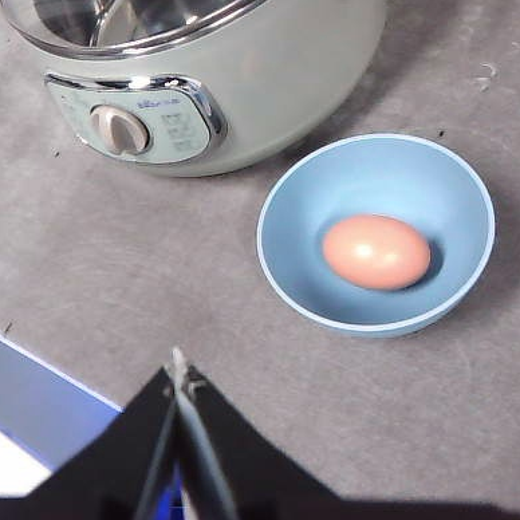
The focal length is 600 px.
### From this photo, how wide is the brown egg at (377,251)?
5.8 centimeters.

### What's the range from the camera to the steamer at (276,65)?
34.7 centimeters.

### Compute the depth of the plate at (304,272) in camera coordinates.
36.0 centimeters.

